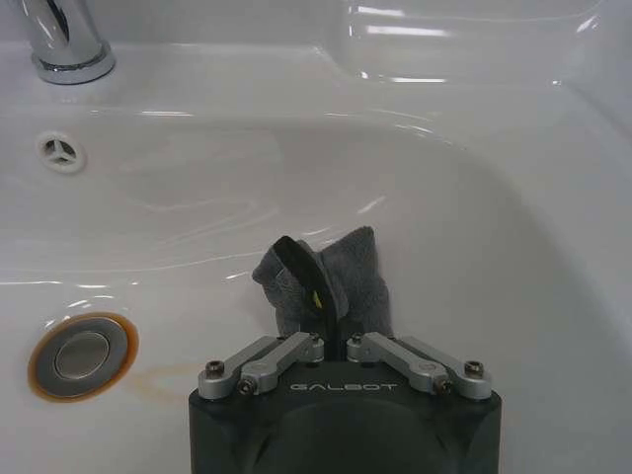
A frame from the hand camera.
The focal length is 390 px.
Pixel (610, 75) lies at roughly 26 cm from the camera.
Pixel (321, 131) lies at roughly 25 cm from the camera.
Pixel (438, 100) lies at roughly 26 cm from the camera.
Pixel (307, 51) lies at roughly 30 cm from the camera.
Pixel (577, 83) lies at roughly 27 cm from the camera.
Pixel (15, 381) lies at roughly 25 cm from the camera.
